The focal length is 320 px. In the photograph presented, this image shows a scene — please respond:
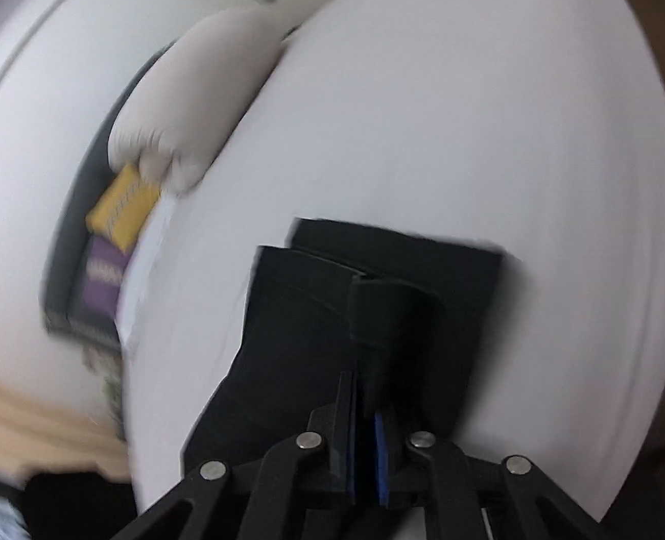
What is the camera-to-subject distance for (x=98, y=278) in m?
1.37

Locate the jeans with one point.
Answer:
[383, 311]

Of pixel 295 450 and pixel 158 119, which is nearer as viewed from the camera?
pixel 295 450

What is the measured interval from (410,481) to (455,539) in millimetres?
24

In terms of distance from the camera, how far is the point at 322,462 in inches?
2.96

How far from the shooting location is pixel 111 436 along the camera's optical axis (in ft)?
4.87

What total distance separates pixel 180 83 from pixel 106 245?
114.8cm

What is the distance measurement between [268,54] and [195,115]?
297 millimetres

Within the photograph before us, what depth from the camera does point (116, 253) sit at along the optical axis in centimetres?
139.0

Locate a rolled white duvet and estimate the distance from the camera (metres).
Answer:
(194,112), 0.714 metres

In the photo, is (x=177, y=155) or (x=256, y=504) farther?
(x=177, y=155)

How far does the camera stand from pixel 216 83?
72.3 cm

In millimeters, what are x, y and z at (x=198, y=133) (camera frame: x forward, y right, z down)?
(731, -359, -367)

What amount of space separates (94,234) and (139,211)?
39.7 centimetres

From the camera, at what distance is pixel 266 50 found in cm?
77.1

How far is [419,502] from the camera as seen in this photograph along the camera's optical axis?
60 millimetres

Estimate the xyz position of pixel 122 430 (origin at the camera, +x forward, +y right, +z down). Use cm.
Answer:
(159.9, -148.0, 104.6)

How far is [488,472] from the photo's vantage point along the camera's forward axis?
0.06m
